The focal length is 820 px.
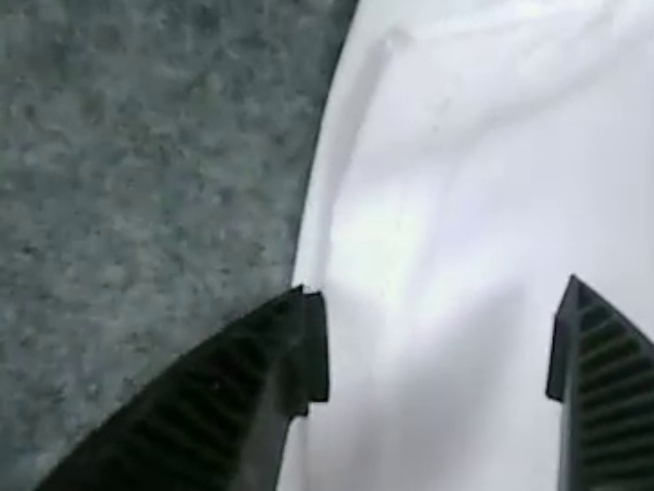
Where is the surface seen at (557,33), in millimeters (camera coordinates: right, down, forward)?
(34, -31, 119)

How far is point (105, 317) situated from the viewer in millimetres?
139

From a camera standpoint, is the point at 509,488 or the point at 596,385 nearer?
the point at 596,385

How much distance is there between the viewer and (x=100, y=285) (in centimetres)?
13.7

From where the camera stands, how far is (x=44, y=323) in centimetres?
14.0

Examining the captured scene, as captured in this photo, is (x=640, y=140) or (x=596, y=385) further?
(x=640, y=140)

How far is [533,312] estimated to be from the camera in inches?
5.41

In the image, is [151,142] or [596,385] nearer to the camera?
[596,385]

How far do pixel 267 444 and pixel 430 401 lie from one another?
44 millimetres

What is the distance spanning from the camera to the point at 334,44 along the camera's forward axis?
0.12 metres

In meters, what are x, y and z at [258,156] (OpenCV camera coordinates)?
(-0.011, -0.014, 0.128)

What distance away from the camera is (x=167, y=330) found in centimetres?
14.1

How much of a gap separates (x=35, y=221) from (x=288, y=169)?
4.0cm

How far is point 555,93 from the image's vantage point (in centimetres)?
12.4

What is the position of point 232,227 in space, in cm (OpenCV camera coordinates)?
(-1.5, -0.3, 13.3)

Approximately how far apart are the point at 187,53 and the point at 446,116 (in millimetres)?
40

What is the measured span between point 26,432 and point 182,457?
2.51 inches

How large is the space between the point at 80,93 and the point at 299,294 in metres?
0.04

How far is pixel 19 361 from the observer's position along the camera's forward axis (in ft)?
0.47

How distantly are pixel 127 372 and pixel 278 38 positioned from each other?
0.207 ft

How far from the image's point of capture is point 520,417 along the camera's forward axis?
146mm

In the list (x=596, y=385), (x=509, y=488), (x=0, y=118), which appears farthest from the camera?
(x=509, y=488)

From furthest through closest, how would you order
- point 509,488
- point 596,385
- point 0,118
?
1. point 509,488
2. point 0,118
3. point 596,385
